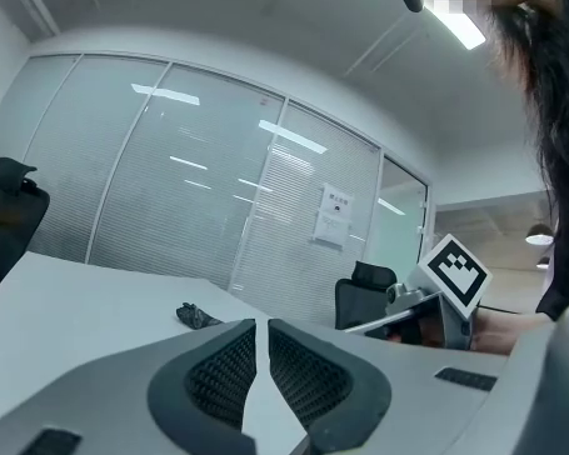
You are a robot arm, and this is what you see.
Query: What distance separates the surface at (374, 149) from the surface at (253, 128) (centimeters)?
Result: Just about 126.5 cm.
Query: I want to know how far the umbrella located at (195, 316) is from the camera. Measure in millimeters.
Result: 516 mm or so.
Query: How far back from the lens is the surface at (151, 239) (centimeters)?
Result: About 111.1 cm from the camera.
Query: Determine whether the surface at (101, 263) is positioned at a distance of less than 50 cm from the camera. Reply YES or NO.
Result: NO
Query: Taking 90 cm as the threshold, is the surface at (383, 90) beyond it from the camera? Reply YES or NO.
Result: YES
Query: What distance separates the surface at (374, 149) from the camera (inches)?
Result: 72.1 in or so.
